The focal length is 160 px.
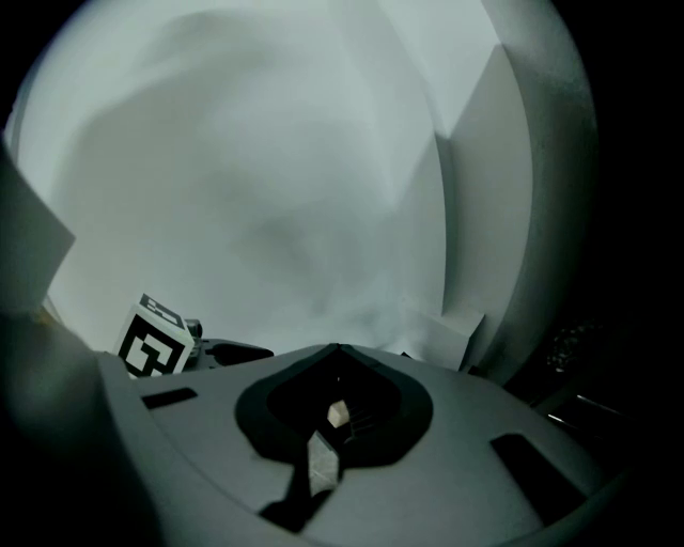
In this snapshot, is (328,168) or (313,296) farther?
(313,296)

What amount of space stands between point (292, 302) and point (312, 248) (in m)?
0.129

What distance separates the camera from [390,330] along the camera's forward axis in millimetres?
567

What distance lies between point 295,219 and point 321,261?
0.106 meters

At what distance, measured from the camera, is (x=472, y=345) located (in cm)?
44.2

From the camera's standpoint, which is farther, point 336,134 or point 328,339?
point 328,339

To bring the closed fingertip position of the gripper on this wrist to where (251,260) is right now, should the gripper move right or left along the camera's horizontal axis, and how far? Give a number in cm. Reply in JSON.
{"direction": "left", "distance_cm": 16.5}

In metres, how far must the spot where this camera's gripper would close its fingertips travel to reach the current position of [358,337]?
0.415

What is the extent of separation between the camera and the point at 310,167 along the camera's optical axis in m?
0.290

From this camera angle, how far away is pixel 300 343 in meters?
0.381

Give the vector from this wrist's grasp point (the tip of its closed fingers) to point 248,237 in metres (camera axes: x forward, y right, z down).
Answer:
(0.163, -0.166, -0.109)

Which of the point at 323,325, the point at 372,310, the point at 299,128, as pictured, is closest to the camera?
the point at 299,128

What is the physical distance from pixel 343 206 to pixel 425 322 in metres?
0.430

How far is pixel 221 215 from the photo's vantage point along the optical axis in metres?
0.236

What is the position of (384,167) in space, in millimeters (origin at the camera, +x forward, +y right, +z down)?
(367, 107, -260)

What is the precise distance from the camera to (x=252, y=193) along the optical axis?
25.3 cm

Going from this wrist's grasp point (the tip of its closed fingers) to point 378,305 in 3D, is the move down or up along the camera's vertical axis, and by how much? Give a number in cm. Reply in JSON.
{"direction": "down", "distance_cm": 6.2}

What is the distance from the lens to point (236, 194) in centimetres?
24.0

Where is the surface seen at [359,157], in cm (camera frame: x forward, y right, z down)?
(33.4, 4.1, -26.0)

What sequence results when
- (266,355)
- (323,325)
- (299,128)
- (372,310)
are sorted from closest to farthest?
(266,355)
(299,128)
(323,325)
(372,310)

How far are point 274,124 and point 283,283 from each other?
1.047ft

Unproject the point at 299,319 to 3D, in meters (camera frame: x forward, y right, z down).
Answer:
(0.366, -0.101, 0.123)

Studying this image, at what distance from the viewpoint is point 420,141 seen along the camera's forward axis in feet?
0.865

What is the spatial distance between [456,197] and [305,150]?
0.355m

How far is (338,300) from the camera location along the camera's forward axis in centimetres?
40.7

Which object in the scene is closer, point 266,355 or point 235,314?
point 266,355

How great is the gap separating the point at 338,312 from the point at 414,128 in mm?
468
